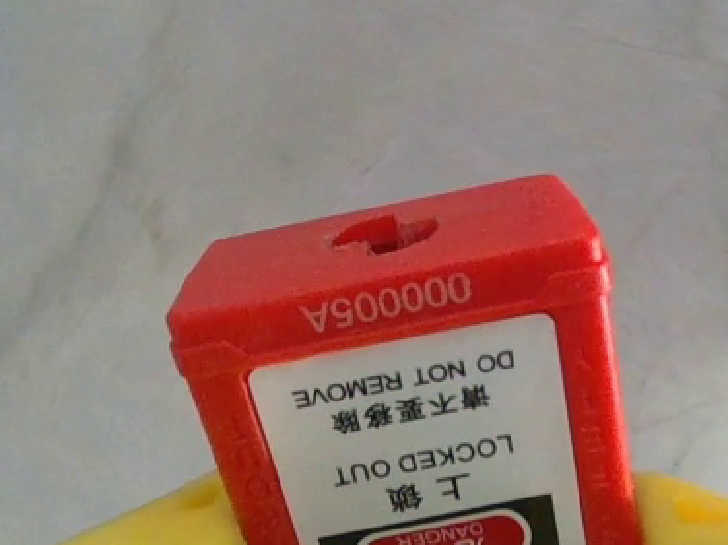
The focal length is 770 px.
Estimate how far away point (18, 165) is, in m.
0.232
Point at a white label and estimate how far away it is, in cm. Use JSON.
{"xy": [422, 450], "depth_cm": 6.9}
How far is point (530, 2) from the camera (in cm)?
25.1
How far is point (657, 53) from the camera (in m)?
0.252
